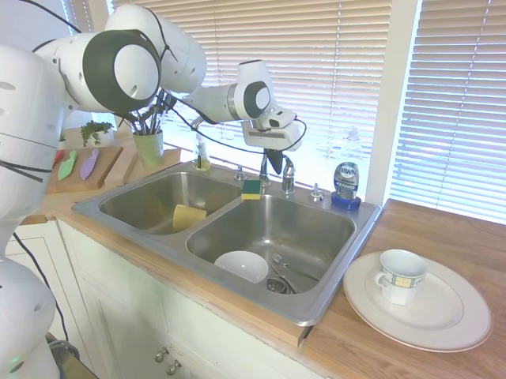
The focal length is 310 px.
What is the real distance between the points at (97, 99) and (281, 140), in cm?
54.8
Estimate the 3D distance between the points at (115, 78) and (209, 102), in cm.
41.0
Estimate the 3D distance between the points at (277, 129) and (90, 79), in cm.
53.4
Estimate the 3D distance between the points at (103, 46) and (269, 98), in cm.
47.9
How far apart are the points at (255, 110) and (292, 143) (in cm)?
15.4
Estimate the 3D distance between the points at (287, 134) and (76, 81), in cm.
54.0
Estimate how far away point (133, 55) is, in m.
0.39
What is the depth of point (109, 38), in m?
0.38
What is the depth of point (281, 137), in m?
0.87
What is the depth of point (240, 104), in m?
0.74
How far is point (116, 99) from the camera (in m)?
0.40
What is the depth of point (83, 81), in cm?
39.0
